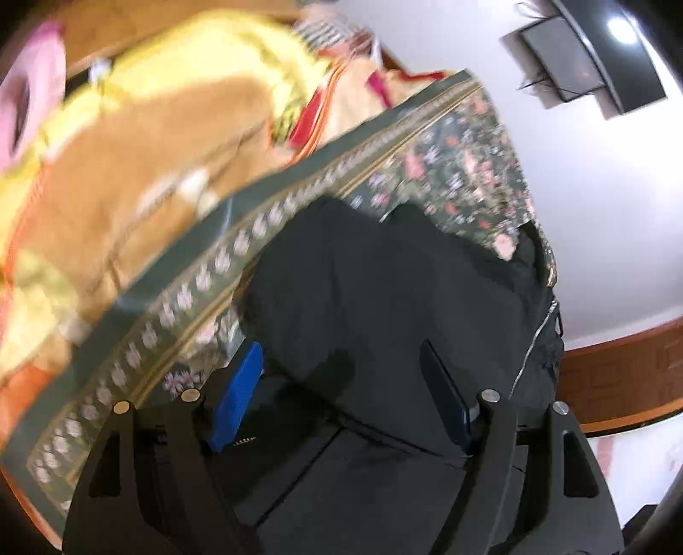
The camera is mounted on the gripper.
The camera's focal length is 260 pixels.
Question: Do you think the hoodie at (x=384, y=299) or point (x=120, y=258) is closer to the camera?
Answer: point (x=120, y=258)

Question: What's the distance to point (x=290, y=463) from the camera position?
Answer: 13.0 cm

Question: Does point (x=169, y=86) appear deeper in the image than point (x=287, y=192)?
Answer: no

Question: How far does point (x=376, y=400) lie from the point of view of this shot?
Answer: 15.4 cm

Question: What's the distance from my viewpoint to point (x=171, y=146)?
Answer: 11.9 cm

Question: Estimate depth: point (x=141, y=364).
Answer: 11.9 cm

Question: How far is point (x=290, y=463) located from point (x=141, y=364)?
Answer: 11.1 cm

